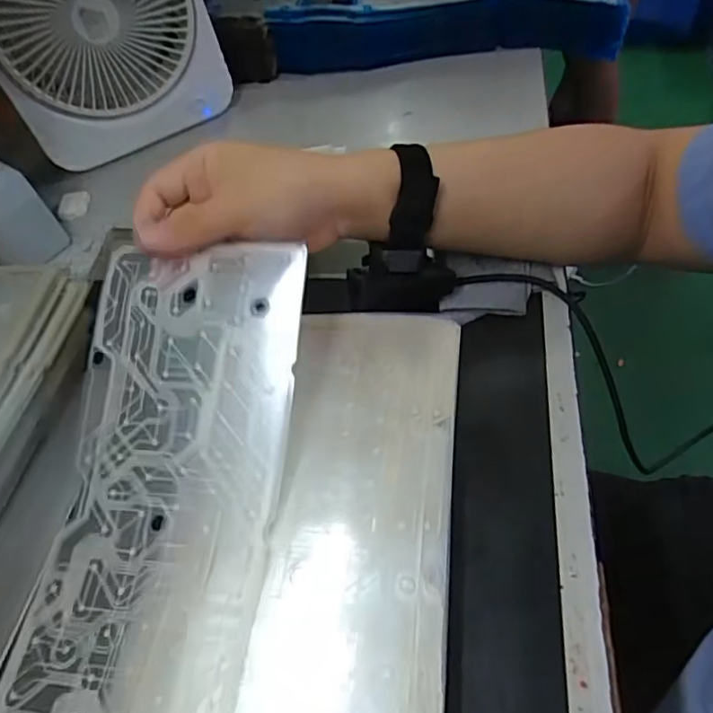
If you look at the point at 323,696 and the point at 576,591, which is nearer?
the point at 323,696

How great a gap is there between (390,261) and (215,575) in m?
0.212

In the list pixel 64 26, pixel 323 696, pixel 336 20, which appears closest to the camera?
pixel 323 696

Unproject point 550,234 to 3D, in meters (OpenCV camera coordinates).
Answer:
(0.134, -0.084, 0.398)

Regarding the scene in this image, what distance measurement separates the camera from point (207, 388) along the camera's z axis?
0.336 meters

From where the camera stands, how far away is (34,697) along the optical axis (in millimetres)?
293

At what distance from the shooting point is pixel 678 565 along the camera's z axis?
55.0 centimetres

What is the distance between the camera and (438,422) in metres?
0.340

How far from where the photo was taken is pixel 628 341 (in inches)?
22.38

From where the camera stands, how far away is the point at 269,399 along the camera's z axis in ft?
1.082

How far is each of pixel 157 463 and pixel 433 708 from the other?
0.604ft

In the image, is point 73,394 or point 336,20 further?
point 336,20

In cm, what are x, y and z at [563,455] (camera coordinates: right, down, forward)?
(12.0, 5.7, 34.2)

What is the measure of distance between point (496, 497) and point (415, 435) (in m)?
0.057

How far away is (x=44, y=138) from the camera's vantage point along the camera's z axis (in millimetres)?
546

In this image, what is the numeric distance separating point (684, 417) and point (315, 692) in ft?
1.555

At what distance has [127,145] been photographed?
1.947 ft

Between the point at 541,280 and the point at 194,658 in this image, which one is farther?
the point at 541,280

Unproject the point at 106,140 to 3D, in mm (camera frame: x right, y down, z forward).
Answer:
(-244, -212, 577)

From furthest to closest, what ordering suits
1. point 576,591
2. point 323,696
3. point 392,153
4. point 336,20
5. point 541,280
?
point 336,20, point 541,280, point 392,153, point 576,591, point 323,696

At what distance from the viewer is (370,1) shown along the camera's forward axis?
24.38 inches

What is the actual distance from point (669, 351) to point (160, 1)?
1.904 ft

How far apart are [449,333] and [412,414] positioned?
6.6cm
